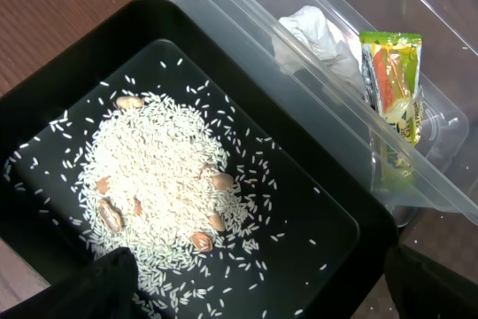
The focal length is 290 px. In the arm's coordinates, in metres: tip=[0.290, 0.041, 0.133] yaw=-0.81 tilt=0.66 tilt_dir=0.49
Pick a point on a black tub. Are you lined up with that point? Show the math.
Black tub: at (338, 216)
Spot straight below the gripper: (222, 232)
Offset right in the picture ≈ 0.099 m
Offset up in the picture ≈ 0.013 m
Picture right, in the arm's axes = (cos(yaw), sin(yaw)) = (cos(-0.81), sin(-0.81)) = (0.689, -0.724)
Picture up, in the arm's axes = (-sin(yaw), cos(yaw)) = (0.724, 0.689)
Move = offset right × picture right + offset up × picture up = 0.099 × (0.689, -0.724) + 0.013 × (0.724, 0.689) = (0.078, -0.063) m
New position = tip + move = (0.290, 0.041) + (0.078, -0.063) = (0.368, -0.022) m
Distance to move = √(0.078² + (-0.063)²) = 0.100 m
Lined up (within 0.02 m)? 0.100 ≥ 0.02, so no
